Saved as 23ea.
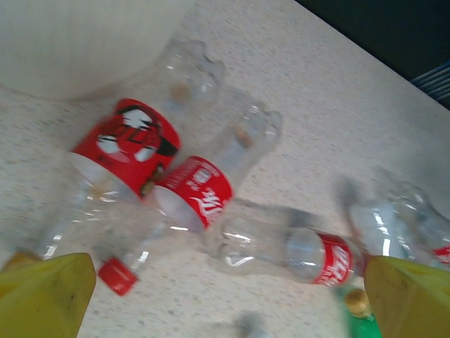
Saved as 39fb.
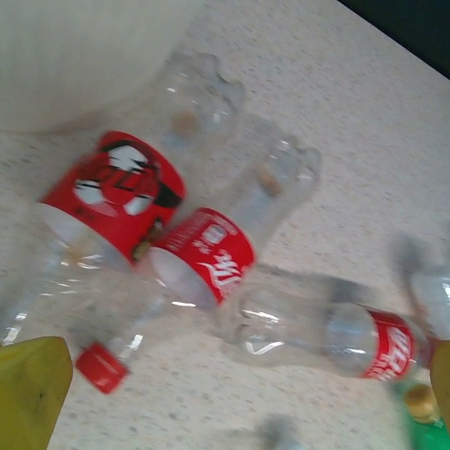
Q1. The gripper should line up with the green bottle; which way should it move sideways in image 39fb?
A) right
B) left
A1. A

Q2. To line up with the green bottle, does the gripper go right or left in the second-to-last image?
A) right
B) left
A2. A

